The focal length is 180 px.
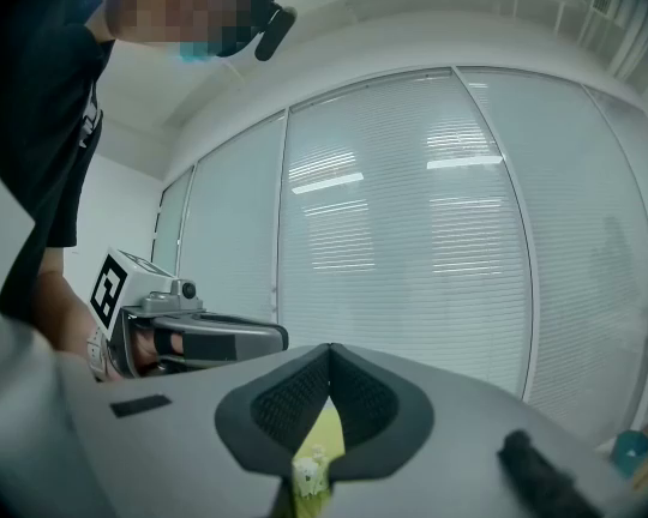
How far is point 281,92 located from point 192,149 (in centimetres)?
123.8

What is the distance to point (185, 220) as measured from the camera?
1.38 meters

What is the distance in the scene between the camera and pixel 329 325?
2.506ft

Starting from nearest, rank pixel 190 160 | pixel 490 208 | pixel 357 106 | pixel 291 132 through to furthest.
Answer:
pixel 490 208, pixel 357 106, pixel 291 132, pixel 190 160

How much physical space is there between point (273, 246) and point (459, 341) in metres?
0.93

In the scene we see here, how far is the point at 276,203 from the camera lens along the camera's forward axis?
0.94m

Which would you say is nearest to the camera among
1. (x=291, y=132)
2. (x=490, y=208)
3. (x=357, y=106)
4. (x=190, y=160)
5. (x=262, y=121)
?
(x=490, y=208)

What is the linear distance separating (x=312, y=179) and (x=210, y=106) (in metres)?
2.25

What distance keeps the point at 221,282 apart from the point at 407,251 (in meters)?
1.06

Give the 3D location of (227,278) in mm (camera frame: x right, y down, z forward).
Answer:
(-593, 123, 1034)

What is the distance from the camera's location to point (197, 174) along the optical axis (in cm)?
143.1

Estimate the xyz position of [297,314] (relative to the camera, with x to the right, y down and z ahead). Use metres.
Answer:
(-0.128, 0.265, 0.832)

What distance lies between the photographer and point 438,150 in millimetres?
646

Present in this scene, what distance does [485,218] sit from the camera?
21.55 inches

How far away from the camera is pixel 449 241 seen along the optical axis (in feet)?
1.99

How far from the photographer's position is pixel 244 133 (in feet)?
4.01

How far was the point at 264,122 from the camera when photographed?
1.14 meters

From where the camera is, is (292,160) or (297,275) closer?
(297,275)

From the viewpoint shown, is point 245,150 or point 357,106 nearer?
point 357,106

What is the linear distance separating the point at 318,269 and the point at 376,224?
0.32m

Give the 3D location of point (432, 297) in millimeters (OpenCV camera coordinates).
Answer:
(409, 149, 611)

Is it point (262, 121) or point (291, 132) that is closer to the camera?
point (291, 132)

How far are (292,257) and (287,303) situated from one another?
0.23 m
